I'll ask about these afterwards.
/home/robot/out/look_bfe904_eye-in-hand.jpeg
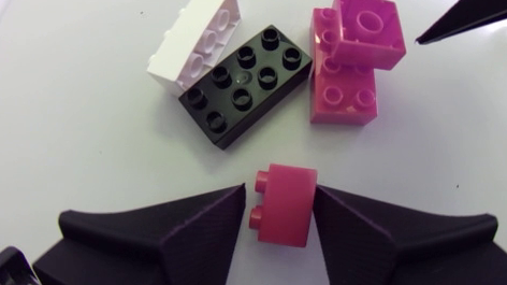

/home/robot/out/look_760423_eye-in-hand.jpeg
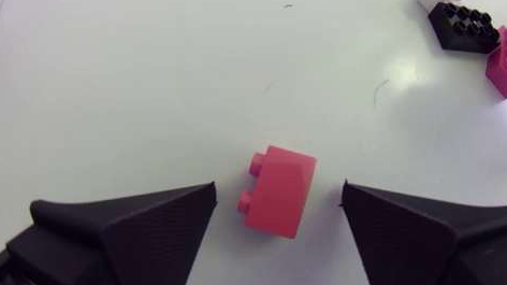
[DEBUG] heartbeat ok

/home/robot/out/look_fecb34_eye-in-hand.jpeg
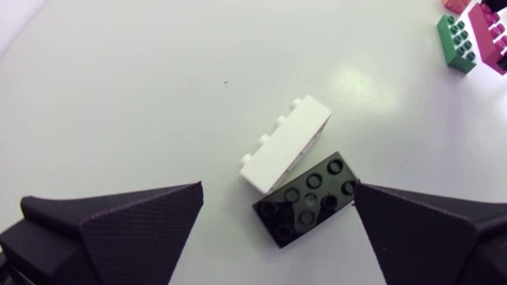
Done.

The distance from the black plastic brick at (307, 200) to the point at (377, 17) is 7.7 in.
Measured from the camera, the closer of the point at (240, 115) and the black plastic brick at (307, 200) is the black plastic brick at (307, 200).
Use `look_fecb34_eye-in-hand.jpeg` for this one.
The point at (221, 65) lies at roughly 7.6 in from the camera.
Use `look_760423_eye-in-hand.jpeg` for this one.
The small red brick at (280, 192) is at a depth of 3.4 in.
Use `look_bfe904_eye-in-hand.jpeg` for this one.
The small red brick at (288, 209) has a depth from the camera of 3.5 in.
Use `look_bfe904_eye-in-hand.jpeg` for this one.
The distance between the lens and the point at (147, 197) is 5.1 in.
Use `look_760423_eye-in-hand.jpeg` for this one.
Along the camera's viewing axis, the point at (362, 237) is 3.6 in out.
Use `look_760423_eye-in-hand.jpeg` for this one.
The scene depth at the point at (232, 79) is 5.1 in.
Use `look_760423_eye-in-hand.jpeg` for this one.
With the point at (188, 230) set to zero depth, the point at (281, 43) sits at 1.6 in.
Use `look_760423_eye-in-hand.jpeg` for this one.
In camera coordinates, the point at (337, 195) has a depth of 4.5 in.
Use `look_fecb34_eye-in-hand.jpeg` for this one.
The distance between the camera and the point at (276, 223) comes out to 5.4 in.
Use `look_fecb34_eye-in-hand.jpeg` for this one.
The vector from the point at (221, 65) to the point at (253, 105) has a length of 1.8 in.
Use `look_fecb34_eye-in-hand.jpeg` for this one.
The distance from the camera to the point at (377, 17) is 7.9 in.
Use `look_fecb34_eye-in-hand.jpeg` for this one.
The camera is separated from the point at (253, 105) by 7.1 in.
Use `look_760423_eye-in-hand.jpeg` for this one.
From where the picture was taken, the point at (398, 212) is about 2.6 in away.
